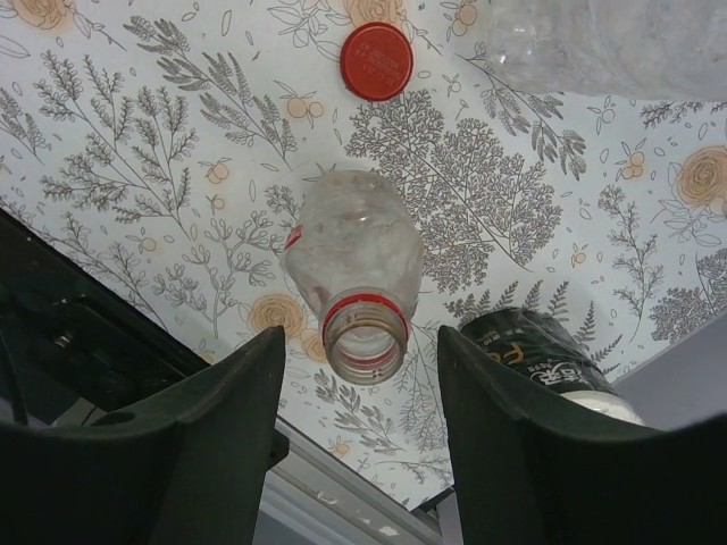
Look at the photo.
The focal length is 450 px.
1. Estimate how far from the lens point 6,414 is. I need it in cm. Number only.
34.1
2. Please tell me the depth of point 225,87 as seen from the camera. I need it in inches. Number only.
9.8
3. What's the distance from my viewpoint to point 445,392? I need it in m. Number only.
0.132
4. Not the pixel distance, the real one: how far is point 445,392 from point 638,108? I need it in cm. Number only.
24.1
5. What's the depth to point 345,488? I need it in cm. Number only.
39.9
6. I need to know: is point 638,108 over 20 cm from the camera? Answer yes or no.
Yes
